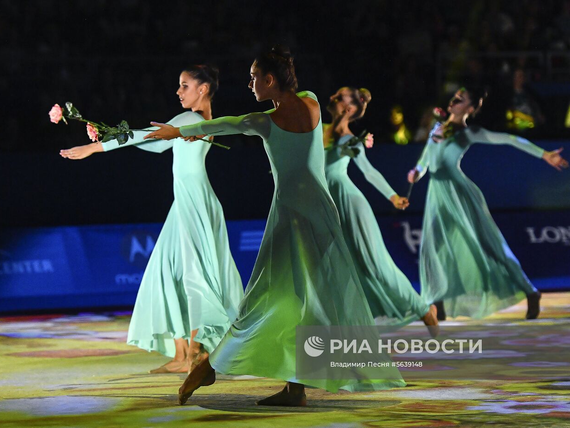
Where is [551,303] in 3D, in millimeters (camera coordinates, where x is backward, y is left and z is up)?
(-20720, -2748, -917)

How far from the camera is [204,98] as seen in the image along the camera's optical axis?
13.5 m

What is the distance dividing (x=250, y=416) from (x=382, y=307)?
5547 mm

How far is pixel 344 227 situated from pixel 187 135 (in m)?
5.41

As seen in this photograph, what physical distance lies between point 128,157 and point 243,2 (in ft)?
18.9

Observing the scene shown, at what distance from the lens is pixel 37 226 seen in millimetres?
21217

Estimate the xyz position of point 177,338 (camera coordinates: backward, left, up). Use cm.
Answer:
(-1322, 71, -81)

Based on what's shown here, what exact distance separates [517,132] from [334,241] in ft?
44.9

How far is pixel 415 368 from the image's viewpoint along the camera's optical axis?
1301cm

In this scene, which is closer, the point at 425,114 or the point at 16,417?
the point at 16,417

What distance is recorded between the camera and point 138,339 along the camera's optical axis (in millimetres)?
13177

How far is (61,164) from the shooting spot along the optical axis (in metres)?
22.0

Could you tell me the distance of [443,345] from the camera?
15111mm

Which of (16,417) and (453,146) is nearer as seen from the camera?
(16,417)

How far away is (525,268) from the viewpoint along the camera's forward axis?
23204mm

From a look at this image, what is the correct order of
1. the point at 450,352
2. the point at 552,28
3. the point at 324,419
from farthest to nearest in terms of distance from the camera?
the point at 552,28
the point at 450,352
the point at 324,419

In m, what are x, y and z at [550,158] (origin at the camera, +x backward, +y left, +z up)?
(-17.22, -2.27, 0.47)

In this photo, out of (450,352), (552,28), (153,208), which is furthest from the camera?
(552,28)

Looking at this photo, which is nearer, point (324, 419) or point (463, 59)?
point (324, 419)

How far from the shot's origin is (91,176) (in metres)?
22.2

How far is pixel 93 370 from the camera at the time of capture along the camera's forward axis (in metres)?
13.3

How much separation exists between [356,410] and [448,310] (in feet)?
24.6

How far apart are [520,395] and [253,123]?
7.11ft
